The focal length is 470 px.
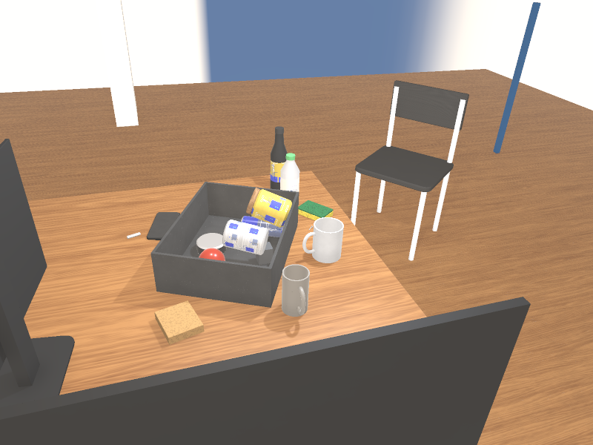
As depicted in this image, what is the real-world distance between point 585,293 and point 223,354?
2.181 metres

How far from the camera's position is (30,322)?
3.632 ft

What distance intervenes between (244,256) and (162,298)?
26.5 centimetres

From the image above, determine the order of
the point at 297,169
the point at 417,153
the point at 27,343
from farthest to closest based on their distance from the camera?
1. the point at 417,153
2. the point at 297,169
3. the point at 27,343

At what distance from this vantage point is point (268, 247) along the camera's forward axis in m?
1.312

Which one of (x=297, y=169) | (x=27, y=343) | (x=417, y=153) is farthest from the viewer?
(x=417, y=153)

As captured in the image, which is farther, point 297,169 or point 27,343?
point 297,169

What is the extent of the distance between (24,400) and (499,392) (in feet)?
5.563

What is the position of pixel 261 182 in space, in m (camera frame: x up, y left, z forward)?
(0.148, 0.131, 1.763)

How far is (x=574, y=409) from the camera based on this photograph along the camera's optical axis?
1840mm

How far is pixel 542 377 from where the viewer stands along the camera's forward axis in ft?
6.462

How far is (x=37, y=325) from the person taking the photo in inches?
43.29

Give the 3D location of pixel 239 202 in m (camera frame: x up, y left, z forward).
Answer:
(0.065, 0.179, 1.499)

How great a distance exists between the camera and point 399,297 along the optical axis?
1.227m

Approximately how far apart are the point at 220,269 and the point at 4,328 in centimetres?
45.5

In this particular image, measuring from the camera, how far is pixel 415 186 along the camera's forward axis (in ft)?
7.994

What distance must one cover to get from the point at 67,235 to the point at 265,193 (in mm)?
614

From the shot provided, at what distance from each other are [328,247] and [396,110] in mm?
1675

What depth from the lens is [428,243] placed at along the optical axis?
2.808m

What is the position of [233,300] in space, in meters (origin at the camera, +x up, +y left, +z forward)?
(-0.194, 0.159, 1.186)

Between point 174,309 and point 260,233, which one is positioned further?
point 260,233

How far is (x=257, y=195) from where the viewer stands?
4.425 ft
